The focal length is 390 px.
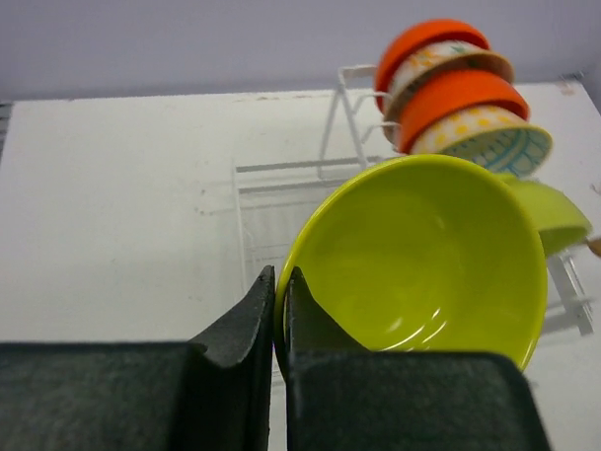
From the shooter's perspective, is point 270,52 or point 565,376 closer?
point 565,376

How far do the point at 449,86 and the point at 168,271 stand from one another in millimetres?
428

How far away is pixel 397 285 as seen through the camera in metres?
0.183

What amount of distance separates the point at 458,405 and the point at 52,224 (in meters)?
0.649

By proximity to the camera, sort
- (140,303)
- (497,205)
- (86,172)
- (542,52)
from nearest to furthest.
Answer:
(497,205) → (140,303) → (86,172) → (542,52)

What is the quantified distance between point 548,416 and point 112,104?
0.825 metres

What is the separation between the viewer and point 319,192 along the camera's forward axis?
2.060 ft

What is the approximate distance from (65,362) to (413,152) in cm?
32.0

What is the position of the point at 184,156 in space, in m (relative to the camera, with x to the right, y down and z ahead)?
(-0.192, -0.113, 0.633)

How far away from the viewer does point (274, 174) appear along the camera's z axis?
63.5 centimetres

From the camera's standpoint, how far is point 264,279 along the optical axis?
0.130 meters

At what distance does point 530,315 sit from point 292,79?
646 mm

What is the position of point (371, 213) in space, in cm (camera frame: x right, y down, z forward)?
(3.1, -0.5, 16.7)

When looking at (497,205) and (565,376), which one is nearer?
(497,205)

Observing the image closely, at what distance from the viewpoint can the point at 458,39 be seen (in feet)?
1.095

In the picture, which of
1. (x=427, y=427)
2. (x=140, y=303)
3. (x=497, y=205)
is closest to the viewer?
(x=427, y=427)

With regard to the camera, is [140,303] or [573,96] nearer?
[140,303]

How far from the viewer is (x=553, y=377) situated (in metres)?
0.532

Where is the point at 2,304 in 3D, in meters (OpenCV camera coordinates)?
(-0.396, 0.105, 0.505)

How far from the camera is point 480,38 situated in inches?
13.10

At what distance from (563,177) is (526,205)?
21.56 inches

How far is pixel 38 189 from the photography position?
58.2 cm

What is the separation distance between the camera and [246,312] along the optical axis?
0.100 m
